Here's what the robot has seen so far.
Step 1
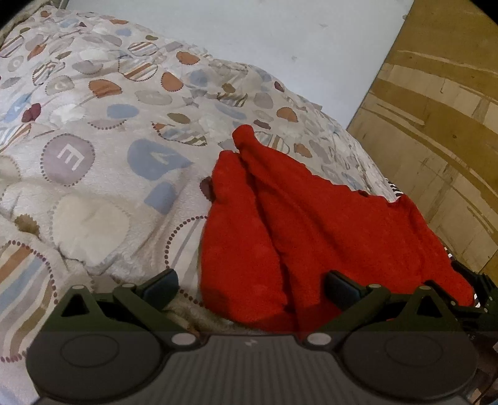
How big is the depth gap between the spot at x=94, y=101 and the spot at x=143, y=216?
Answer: 9 centimetres
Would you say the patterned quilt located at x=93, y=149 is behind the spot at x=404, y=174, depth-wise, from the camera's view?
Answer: no
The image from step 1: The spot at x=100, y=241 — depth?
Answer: 13 centimetres
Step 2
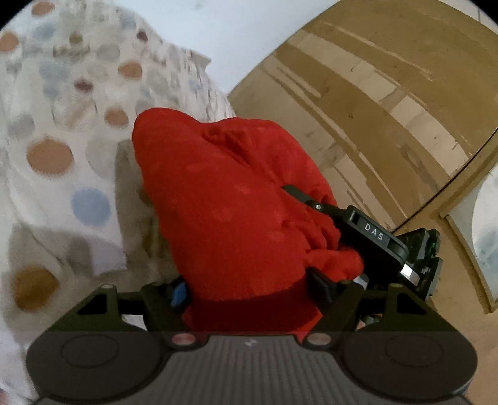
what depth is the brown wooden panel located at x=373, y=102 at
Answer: 84 centimetres
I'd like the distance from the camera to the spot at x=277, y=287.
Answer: 14 centimetres
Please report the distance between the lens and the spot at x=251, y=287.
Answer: 13 centimetres
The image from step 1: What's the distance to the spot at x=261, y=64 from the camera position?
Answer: 122 centimetres
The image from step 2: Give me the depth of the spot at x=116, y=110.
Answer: 30 centimetres
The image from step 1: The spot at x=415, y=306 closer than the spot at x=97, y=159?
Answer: yes
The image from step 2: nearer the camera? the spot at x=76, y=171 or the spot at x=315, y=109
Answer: the spot at x=76, y=171
